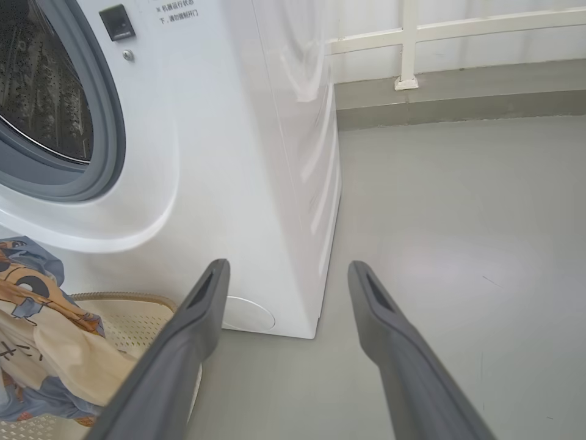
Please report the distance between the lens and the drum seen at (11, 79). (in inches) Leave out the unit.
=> 16.6
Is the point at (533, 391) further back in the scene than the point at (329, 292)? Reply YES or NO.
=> NO
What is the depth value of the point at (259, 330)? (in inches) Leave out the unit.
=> 17.7
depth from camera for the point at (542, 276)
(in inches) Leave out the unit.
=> 18.3
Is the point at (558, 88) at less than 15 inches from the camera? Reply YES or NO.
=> NO
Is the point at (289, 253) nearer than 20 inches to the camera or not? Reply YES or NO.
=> YES
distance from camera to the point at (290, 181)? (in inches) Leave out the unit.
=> 12.2
